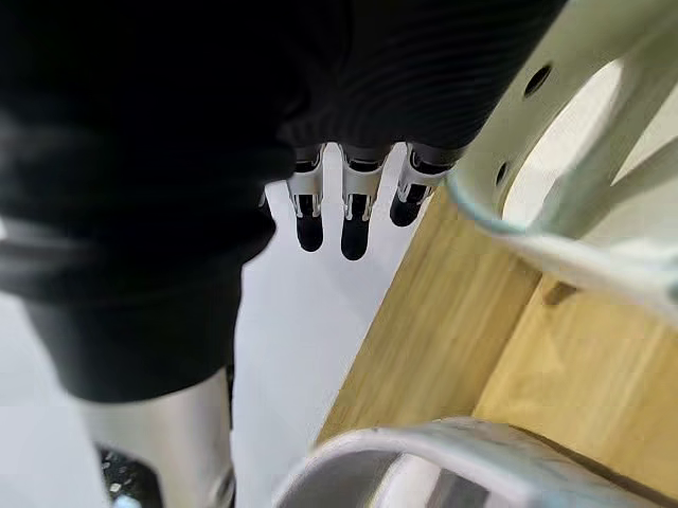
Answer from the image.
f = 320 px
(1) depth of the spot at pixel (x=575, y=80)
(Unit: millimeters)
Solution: Depth: 140 millimeters.
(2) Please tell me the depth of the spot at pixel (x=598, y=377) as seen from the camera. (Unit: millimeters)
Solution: About 129 millimeters from the camera.
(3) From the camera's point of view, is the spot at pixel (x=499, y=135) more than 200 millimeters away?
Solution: No.
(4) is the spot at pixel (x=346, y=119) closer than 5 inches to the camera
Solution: Yes.
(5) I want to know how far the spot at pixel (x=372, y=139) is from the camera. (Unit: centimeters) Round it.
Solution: Roughly 7 centimeters from the viewpoint.
